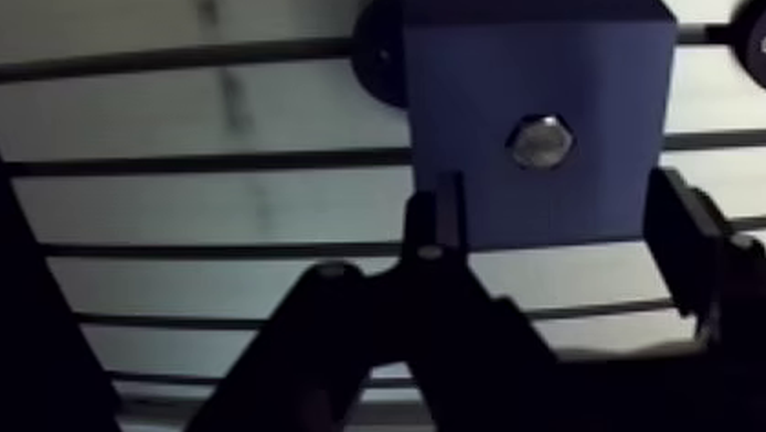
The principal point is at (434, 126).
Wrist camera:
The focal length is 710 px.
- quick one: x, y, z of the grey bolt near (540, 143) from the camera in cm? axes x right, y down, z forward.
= (3.0, 0.5, 19.9)
